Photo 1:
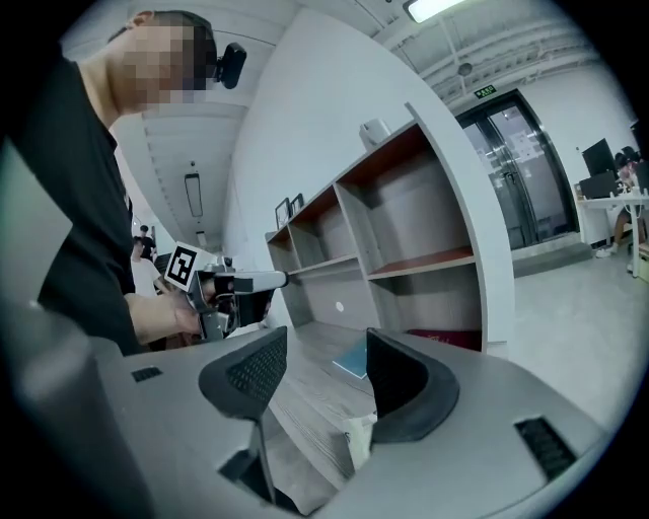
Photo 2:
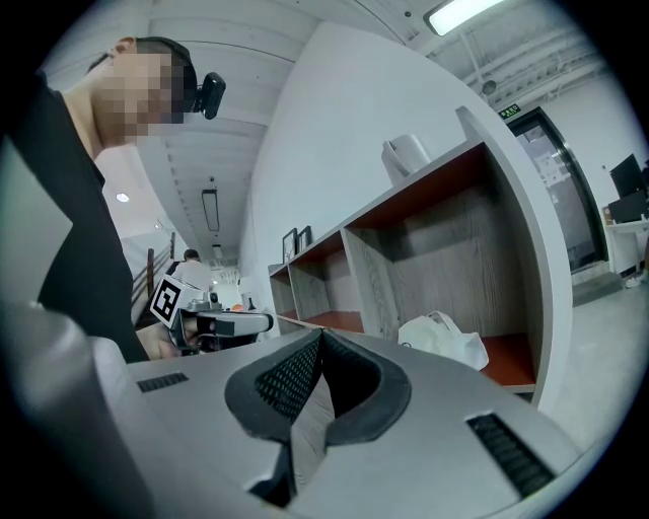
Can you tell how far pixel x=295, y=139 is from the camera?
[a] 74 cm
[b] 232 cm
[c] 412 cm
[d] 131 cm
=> a
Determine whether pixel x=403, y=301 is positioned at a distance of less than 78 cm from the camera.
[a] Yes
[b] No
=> a
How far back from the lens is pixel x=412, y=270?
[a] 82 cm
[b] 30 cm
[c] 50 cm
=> b
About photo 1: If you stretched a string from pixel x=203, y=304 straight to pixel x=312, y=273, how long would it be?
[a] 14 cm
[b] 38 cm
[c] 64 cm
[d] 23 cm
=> c
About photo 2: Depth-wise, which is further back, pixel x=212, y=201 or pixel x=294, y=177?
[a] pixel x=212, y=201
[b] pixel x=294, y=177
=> a
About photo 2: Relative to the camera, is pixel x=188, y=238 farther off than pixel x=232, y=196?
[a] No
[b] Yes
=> b
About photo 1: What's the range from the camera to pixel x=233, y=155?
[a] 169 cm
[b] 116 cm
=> a
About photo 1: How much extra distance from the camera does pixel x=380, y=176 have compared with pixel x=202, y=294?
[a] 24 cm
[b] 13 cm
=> a
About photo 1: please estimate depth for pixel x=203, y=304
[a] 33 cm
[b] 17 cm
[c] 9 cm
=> b
